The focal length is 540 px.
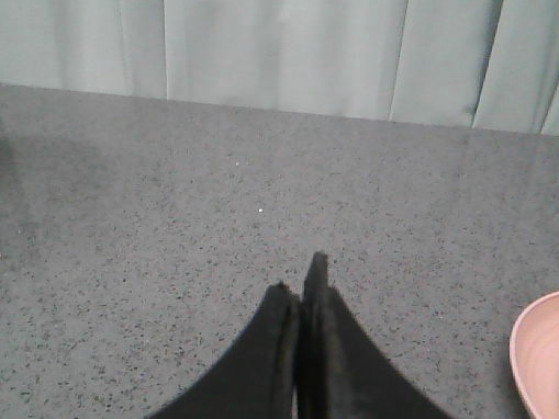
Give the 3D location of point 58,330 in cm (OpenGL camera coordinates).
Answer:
(-15.0, -8.3, -38.1)

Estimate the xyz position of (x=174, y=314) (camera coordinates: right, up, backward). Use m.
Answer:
(-0.076, -0.076, -0.398)

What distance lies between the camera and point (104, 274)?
17.13 inches

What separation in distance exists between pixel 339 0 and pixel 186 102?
10.05 inches

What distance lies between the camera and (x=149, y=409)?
0.327 metres

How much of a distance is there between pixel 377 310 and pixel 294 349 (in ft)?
1.024

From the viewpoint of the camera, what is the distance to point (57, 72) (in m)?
0.787

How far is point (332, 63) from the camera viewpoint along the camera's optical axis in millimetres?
727

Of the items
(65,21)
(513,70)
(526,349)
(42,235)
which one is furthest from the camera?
(65,21)

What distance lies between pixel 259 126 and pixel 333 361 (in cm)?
64.0

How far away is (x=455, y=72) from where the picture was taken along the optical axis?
70.9 centimetres

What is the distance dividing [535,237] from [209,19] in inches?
18.94

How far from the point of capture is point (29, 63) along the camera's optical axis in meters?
0.784

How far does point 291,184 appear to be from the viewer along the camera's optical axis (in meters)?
0.575

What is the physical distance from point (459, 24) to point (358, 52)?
0.132 m

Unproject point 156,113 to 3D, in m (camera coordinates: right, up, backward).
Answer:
(-0.164, 0.129, -0.732)

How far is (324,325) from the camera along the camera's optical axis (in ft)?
0.329

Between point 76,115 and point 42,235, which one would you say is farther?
point 76,115

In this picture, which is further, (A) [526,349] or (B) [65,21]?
(B) [65,21]

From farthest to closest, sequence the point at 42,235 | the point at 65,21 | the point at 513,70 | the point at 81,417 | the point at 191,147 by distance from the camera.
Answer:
1. the point at 65,21
2. the point at 513,70
3. the point at 191,147
4. the point at 42,235
5. the point at 81,417

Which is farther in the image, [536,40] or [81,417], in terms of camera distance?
[536,40]

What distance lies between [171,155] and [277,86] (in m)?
0.207

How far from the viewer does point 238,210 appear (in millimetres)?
527
